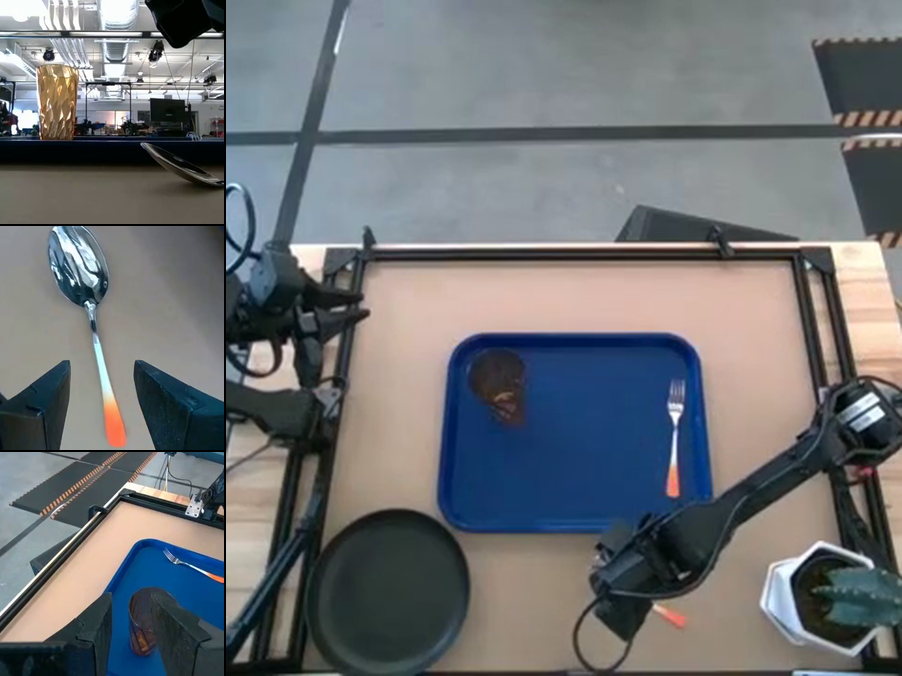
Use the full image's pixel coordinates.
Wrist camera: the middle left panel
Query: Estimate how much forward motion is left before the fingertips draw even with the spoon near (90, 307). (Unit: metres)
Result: Something like 0.054 metres.
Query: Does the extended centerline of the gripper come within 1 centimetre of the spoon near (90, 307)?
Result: No
